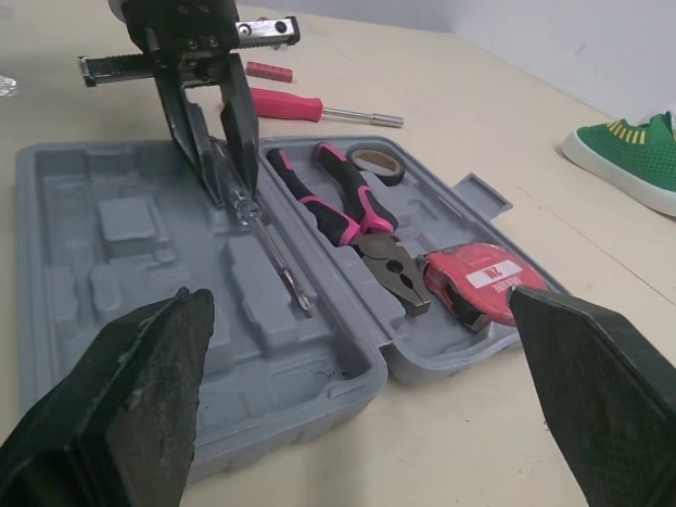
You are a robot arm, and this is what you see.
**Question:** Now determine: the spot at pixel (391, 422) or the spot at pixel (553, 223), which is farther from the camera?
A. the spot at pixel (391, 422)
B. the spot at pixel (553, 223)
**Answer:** B

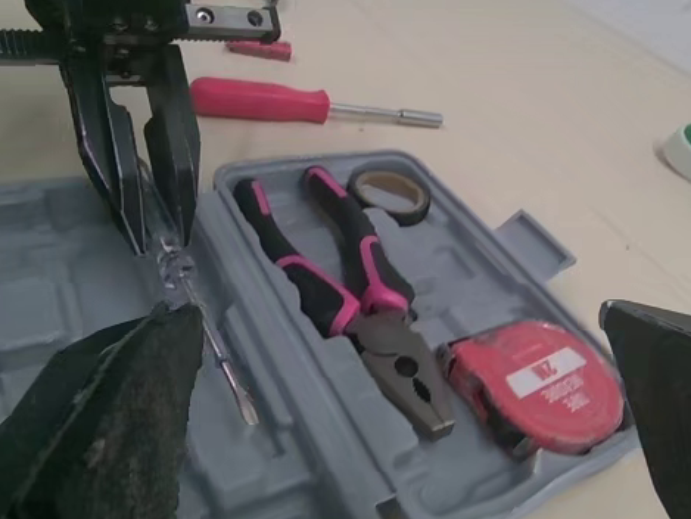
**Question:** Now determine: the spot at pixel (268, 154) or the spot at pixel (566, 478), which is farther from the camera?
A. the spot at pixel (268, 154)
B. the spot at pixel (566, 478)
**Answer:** A

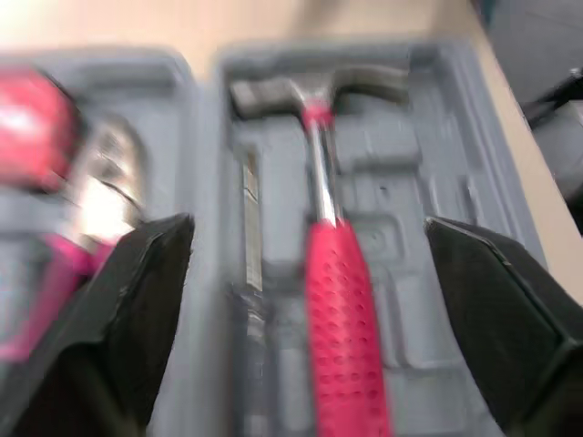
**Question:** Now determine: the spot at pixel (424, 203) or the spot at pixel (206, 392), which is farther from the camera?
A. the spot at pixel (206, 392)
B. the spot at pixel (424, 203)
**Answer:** B

